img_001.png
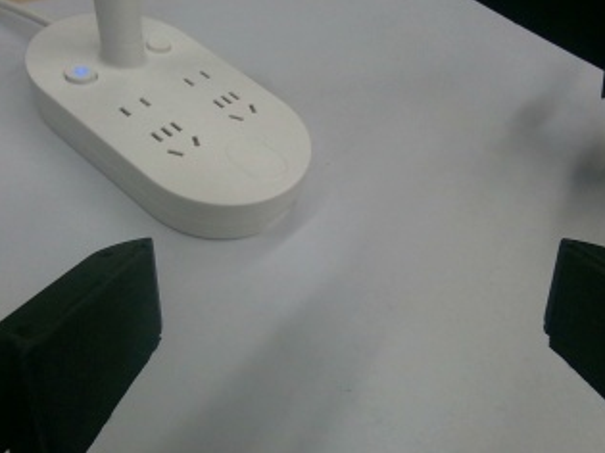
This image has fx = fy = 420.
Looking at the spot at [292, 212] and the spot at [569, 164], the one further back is the spot at [569, 164].
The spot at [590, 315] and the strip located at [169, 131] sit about 19.8 centimeters from each other.
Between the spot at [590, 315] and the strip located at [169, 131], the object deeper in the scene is the strip located at [169, 131].
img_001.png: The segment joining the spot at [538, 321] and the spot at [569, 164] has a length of 17.4 centimeters.
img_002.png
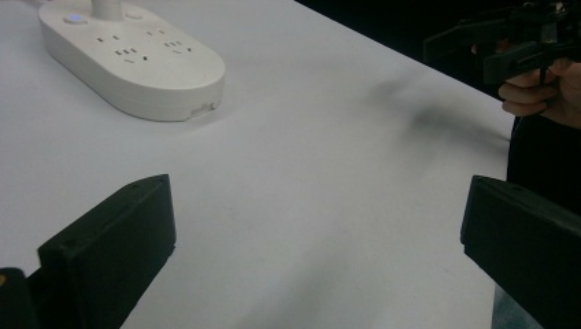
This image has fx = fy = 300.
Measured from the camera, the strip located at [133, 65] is 22.4 centimeters away.
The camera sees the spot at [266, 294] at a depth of 15.7 centimeters.
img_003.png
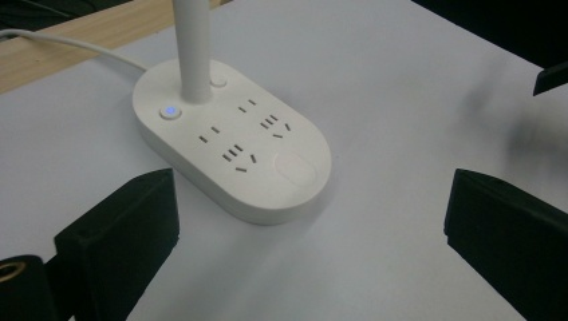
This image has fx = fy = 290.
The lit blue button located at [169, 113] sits 22.2 centimeters from the camera.
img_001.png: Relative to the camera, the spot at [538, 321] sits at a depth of 24.0 centimeters.
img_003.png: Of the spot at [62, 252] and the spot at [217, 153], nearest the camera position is the spot at [62, 252].
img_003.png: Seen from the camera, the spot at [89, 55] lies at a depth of 30.5 centimeters.
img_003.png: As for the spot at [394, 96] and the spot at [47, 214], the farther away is the spot at [394, 96].
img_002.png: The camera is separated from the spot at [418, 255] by 20.6 centimeters.
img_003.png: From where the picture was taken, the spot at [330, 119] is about 30.0 centimeters away.
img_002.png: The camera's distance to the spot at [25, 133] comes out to 19.0 centimeters.
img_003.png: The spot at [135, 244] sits 6.9 centimeters from the camera.
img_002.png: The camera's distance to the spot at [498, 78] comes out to 24.6 centimeters.
